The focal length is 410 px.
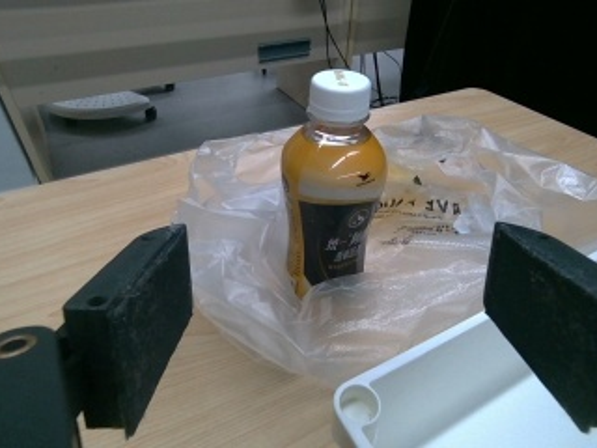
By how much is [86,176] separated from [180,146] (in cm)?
128.5

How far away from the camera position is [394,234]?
1.161 feet

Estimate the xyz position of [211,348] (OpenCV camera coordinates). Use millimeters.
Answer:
(-58, 83, 269)

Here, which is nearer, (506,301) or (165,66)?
(506,301)

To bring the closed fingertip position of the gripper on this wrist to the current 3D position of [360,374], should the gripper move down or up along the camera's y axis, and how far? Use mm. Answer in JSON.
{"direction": "down", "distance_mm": 57}

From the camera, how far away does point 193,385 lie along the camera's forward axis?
0.819ft

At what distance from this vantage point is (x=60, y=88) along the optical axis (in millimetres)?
1207

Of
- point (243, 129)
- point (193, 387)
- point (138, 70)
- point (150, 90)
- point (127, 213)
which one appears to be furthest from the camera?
point (150, 90)

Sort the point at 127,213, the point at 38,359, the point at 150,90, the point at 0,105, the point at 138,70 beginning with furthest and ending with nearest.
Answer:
the point at 150,90, the point at 138,70, the point at 0,105, the point at 127,213, the point at 38,359

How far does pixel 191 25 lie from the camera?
1.280m

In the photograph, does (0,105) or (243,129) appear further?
(243,129)

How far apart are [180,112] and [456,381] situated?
1.888 m

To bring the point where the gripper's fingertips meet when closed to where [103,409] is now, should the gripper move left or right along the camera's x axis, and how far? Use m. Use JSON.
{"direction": "left", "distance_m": 0.042}

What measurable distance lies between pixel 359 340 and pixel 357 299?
0.020m

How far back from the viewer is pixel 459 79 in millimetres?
1502

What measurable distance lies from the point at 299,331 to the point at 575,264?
12.8cm

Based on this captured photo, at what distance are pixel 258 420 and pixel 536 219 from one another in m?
0.255

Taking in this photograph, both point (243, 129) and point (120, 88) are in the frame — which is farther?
point (243, 129)

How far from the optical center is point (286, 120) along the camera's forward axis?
1862 millimetres

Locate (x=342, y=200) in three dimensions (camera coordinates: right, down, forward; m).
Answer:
(0.023, -0.012, 0.209)

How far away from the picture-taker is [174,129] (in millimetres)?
1758

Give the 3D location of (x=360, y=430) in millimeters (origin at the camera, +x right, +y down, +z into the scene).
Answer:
(24, 79, 155)

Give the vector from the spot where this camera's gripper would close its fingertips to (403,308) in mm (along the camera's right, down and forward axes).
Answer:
(39, 32, 73)

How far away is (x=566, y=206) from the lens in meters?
0.308

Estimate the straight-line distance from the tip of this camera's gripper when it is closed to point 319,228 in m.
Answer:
0.111

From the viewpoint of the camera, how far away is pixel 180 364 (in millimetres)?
259

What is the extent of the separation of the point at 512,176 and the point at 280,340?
25.5 cm
